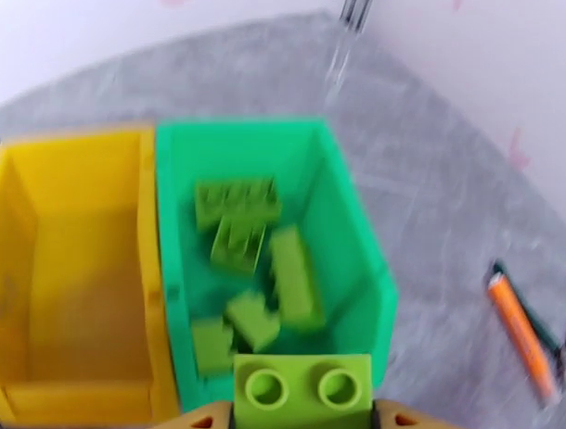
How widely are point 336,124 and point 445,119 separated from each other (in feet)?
0.520

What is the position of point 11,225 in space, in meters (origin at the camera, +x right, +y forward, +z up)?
(-0.187, 0.216, -0.006)

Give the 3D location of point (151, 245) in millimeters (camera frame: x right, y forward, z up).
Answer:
(-68, 194, -15)

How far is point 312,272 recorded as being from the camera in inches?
10.04

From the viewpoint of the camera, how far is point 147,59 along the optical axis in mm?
414

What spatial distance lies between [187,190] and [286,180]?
77mm

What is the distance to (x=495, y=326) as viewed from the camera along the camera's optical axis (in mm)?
287

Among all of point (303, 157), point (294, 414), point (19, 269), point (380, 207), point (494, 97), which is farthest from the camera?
point (494, 97)

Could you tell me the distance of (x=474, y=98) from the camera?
0.496 metres

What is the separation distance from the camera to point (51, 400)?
0.541 ft

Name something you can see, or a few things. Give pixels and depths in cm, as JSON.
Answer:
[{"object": "light green lego", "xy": [302, 399], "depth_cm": 8.0}, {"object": "yellow bin", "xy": [67, 305], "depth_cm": 23.7}]

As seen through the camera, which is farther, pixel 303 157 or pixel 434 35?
pixel 434 35

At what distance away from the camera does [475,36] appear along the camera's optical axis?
0.448 m

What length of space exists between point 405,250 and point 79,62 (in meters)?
0.407

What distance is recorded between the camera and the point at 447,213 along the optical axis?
1.156 feet

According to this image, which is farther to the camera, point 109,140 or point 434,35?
point 434,35

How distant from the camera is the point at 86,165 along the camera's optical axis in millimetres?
245

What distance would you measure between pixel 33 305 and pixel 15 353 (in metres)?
0.047
